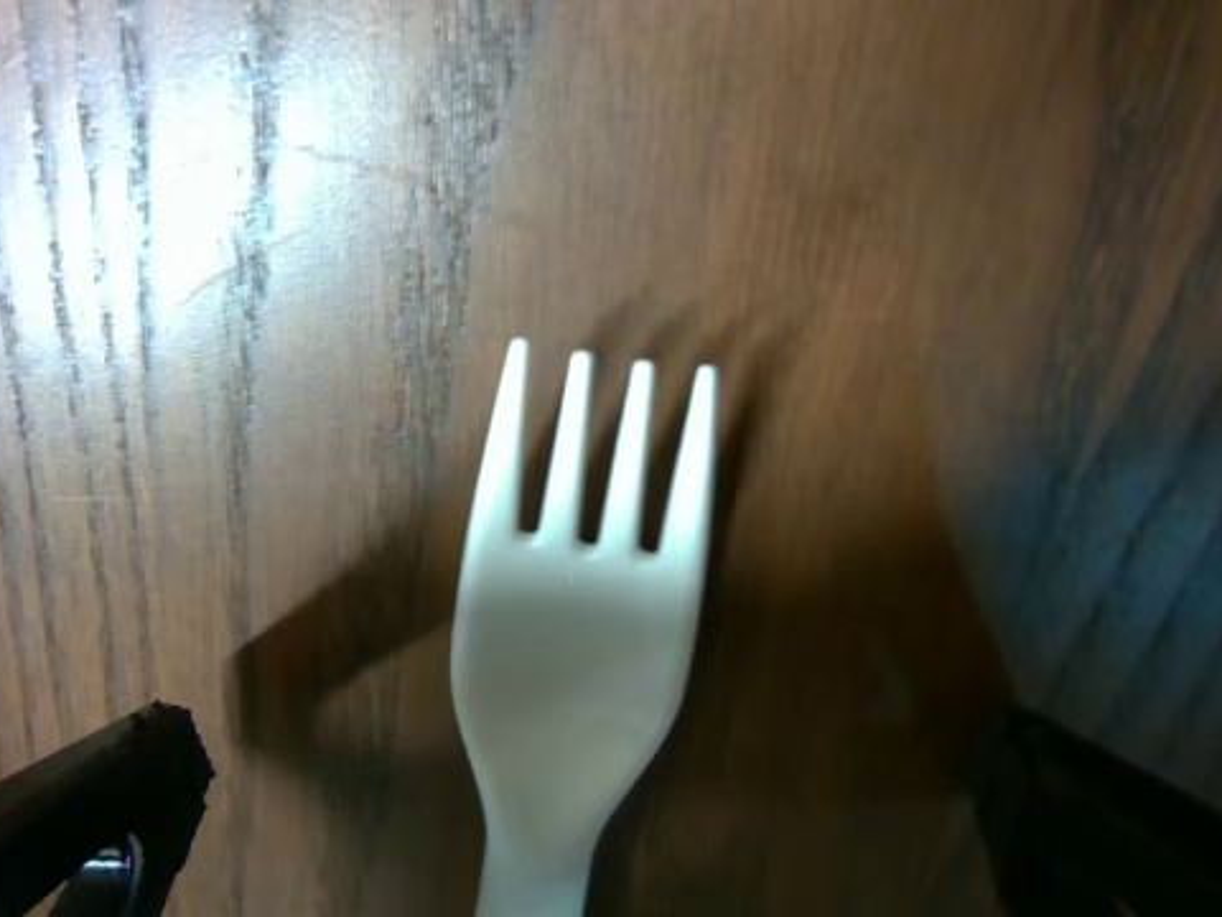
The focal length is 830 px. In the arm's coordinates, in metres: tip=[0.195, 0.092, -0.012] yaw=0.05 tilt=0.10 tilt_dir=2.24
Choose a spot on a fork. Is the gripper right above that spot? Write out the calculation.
Fork: at (576, 612)
Where the gripper would land: (570, 753)
Offset right in the image ≈ 0.001 m
Offset up in the image ≈ 0.019 m
Image right, in the arm's axes = (cos(yaw), sin(yaw)) = (cos(0.05), sin(0.05)) = (0.999, 0.050)
Image up, in the arm's axes = (-sin(yaw), cos(yaw)) = (-0.050, 0.999)
Move = offset right · image right + offset up · image up = 0.001 · (0.999, 0.050) + 0.019 · (-0.050, 0.999) = (0.000, 0.019) m
Goal = tip + move = (0.195, 0.092) + (0.000, 0.019) = (0.195, 0.111) m
Length of the move = √(0.000² + 0.019²) = 0.019 m
Lined up (within 0.02 m)? 0.019 < 0.02, so yes
